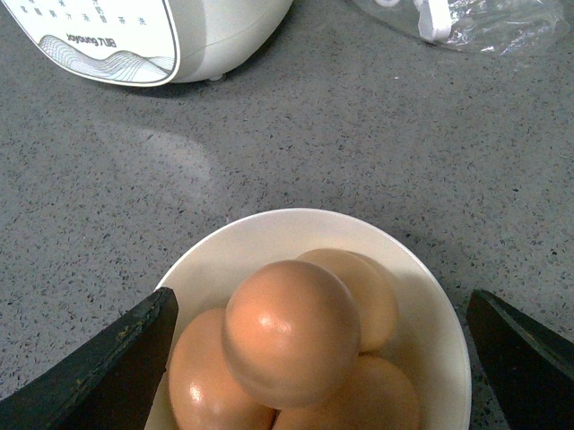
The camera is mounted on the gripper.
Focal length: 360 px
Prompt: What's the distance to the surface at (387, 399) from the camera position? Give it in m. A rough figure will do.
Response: 0.12 m

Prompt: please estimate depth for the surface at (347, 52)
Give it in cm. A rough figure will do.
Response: 31 cm

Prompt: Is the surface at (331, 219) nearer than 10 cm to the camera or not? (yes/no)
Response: no

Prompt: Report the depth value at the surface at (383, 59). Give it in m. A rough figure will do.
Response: 0.30 m

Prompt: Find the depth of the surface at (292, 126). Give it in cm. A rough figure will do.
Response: 26 cm

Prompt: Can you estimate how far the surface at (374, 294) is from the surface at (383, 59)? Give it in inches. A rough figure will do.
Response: 9 in

